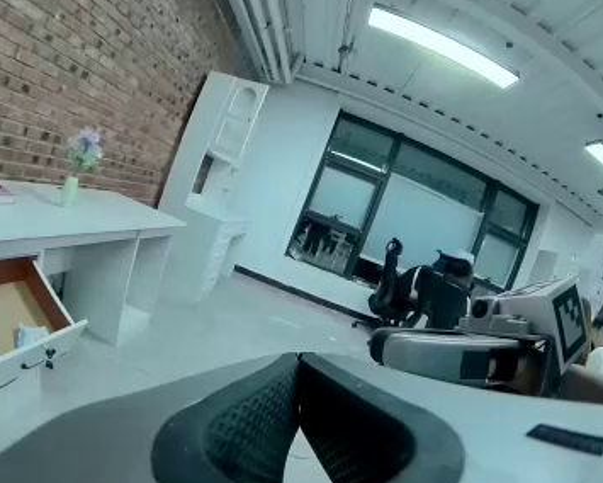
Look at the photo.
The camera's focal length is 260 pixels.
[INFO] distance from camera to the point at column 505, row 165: 10.5 ft.
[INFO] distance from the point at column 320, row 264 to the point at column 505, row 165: 10.5 ft.
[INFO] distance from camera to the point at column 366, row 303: 11.8 ft.
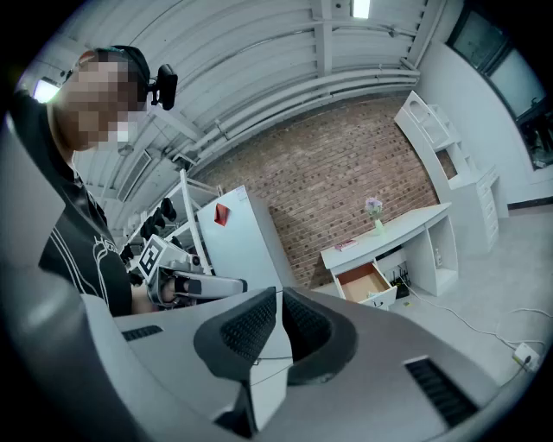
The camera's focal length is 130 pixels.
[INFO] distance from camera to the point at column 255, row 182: 5.7 ft.
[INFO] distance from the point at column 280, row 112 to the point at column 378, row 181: 5.2 ft.
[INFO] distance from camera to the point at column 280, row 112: 5.0 ft.
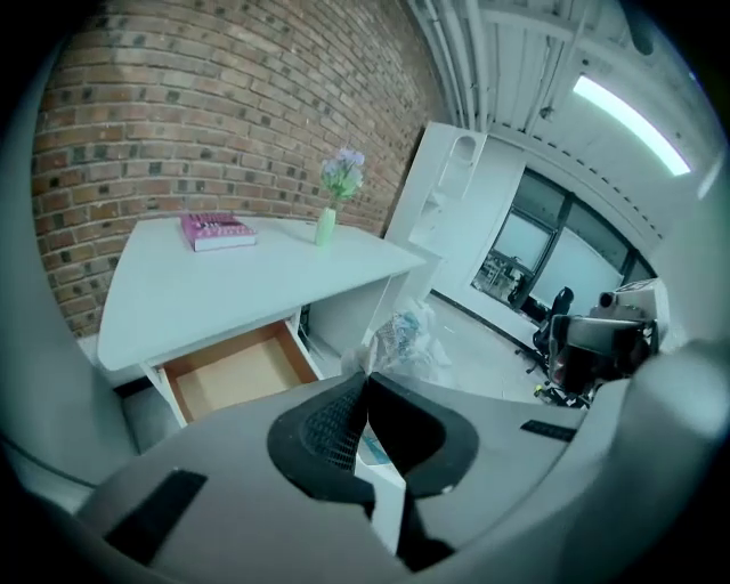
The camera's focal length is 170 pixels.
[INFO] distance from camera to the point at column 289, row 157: 2.2 ft.
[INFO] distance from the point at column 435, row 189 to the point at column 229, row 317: 6.0 ft.
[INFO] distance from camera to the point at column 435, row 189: 4.8 ft.
